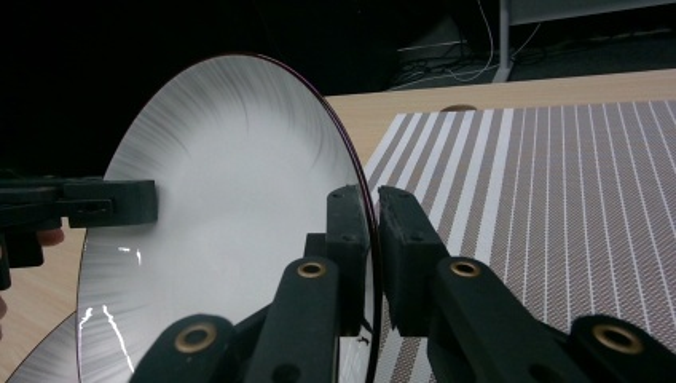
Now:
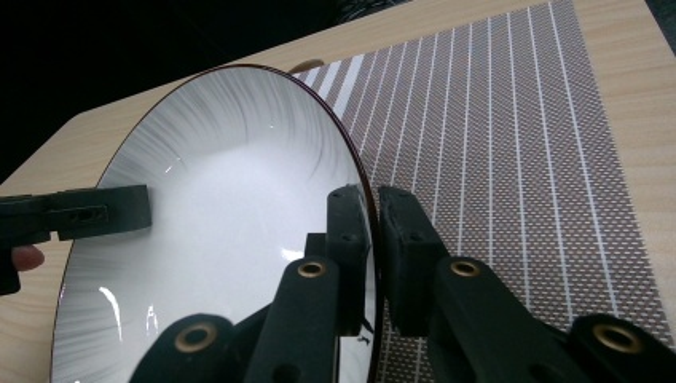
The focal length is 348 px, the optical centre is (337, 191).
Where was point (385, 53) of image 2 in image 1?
[532, 111]
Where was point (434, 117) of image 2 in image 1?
[587, 156]
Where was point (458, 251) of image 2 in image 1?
[626, 229]
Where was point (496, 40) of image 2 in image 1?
[627, 117]
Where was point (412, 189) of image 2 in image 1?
[581, 194]
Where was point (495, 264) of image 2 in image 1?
[655, 237]
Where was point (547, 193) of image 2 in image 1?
out of view
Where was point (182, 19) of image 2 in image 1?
[272, 47]
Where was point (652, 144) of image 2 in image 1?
out of view
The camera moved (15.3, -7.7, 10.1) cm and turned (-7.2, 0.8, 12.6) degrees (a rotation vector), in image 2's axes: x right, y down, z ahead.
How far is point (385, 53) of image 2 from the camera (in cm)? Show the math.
Match in image 1: (532, 111)
Lens distortion: small
With the camera's turn undone = (532, 111) rotated by (7.2, -0.8, -12.6) degrees = (507, 22)
Disparity in x = 507 - 385 = 122 px
Pixels from centre = 507 - 337 = 170 px
Depth = (focal length × move right - pixels from centre × move ahead) / disparity = (348 × 15.3 - 170 × 10.1) / 122 = (5324.4 - 1717) / 122 = 3607.4 / 122 = 29.6 cm
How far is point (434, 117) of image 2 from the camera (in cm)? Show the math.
Match in image 1: (587, 156)
Lens distortion: small
With the camera's turn undone = (587, 156) rotated by (7.2, -0.8, -12.6) degrees = (569, 57)
Disparity in x = 569 - 434 = 135 px
Pixels from centre = 569 - 337 = 232 px
Depth = (focal length × move right - pixels from centre × move ahead) / disparity = (348 × 15.3 - 232 × 10.1) / 135 = (5324.4 - 2343.2) / 135 = 2981.2 / 135 = 22.1 cm
